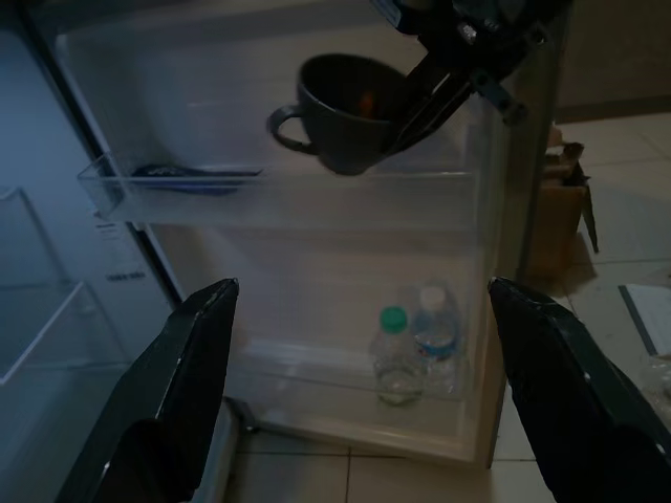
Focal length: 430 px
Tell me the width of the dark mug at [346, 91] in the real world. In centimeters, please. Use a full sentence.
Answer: The dark mug at [346, 91] measures 7 centimeters across.
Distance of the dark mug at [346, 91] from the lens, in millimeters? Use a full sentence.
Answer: Seen from the camera, the dark mug at [346, 91] lies at a depth of 305 millimeters.
